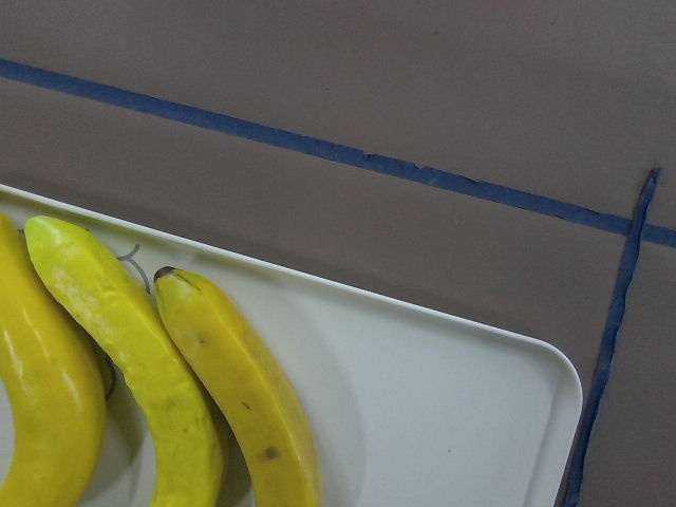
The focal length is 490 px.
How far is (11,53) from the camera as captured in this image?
10.86 inches

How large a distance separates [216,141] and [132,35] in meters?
0.076

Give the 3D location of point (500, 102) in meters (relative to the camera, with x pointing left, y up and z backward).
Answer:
(-0.094, 0.089, -0.286)

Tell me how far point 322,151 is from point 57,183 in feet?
0.496

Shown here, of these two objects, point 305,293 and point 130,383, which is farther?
point 305,293

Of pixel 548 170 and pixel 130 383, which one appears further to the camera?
pixel 548 170

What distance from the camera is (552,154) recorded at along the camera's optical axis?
28.7cm

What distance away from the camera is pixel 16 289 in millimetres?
245

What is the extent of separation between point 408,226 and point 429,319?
55 mm

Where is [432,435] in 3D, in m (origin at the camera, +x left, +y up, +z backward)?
(-0.054, -0.104, -0.285)

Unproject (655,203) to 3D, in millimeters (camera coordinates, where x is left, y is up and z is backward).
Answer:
(-187, 31, -290)

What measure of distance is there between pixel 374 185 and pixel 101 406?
0.192 metres

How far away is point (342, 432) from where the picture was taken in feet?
0.930

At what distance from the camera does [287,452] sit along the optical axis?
0.246 metres

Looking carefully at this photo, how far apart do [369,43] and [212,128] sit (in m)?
0.102

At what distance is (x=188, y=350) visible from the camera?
0.246 m

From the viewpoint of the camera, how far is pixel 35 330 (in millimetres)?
243

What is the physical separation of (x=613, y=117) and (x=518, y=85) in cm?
6.0

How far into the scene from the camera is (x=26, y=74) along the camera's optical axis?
27.6cm

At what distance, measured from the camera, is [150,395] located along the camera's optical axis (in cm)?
25.0

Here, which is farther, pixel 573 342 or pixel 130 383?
pixel 573 342
